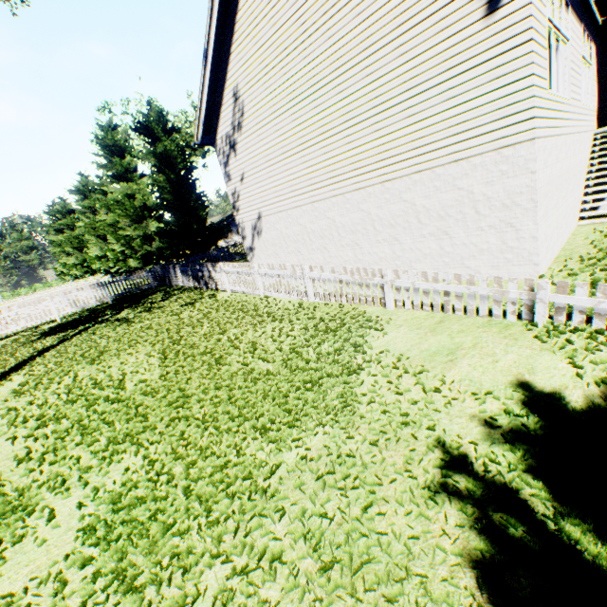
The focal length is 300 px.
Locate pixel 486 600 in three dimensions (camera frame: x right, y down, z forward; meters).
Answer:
(1.17, 1.91, 1.95)

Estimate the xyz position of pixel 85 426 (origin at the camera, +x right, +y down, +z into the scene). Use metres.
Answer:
(-3.43, 1.94, 4.79)

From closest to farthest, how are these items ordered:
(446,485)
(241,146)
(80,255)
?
(446,485)
(241,146)
(80,255)

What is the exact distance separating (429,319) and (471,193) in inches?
117

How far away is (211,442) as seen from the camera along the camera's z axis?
379cm

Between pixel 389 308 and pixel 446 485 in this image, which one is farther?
pixel 389 308

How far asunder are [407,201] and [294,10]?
5.61 m

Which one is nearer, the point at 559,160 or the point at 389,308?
the point at 389,308

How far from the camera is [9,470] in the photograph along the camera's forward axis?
4.25 meters

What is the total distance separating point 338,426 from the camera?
142 inches

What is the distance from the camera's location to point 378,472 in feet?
9.68

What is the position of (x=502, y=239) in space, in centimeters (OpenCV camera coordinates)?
(413, -133, 631)

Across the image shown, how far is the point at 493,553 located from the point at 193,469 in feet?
9.52

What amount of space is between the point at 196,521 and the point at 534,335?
4.60 meters

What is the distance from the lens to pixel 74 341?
35.5 feet

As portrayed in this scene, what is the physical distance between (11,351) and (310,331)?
43.0 ft

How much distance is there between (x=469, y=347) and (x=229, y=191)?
435 inches

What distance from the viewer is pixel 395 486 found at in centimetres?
279

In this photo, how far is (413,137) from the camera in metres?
6.80

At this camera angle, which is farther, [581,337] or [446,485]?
[581,337]

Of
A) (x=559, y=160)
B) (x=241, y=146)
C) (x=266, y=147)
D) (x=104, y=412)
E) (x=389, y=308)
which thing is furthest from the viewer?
(x=241, y=146)

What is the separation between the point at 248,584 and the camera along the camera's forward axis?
2250 mm

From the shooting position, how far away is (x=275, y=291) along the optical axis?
10031 millimetres
